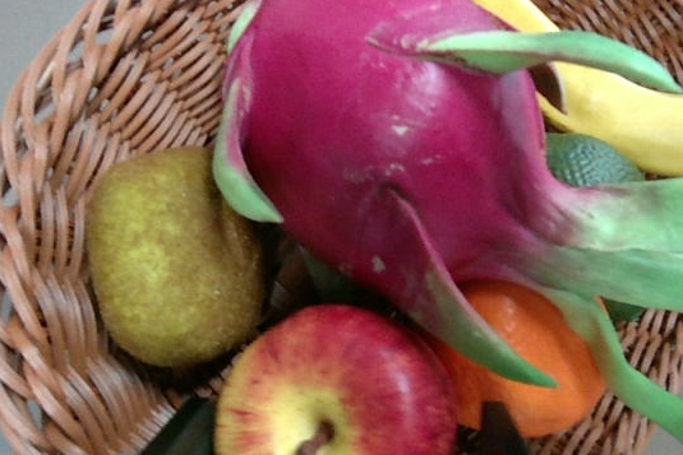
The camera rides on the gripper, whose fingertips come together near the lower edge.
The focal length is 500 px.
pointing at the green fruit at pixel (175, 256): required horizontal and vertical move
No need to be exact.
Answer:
left 0.05 m; up 0.06 m
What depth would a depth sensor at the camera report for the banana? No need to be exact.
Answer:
0.22 m
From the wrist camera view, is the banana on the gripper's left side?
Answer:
no
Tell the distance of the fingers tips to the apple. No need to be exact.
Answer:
0.03 m
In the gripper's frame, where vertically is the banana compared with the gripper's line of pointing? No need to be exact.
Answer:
up 0.11 m
